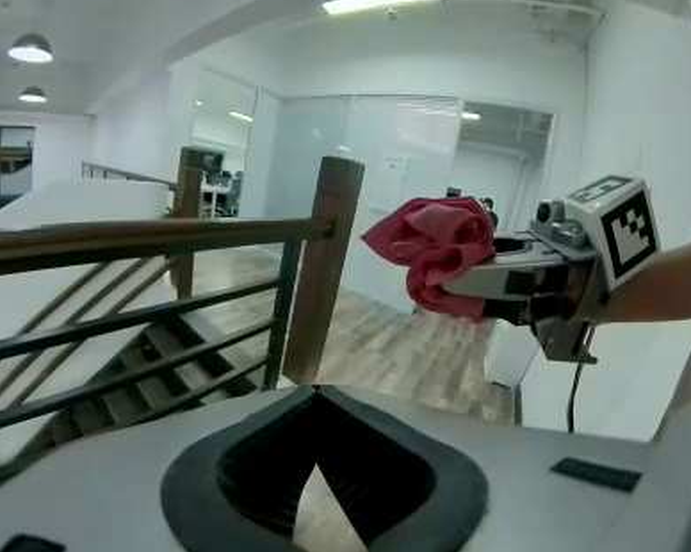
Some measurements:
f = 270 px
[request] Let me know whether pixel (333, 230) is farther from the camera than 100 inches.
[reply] nope
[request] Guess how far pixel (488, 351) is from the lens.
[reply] 231.6 centimetres
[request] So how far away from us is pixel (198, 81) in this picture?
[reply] 236.7 centimetres
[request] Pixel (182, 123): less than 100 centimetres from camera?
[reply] nope
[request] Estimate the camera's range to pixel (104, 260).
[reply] 44.4 centimetres
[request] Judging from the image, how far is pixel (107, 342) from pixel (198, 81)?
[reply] 293.9 centimetres
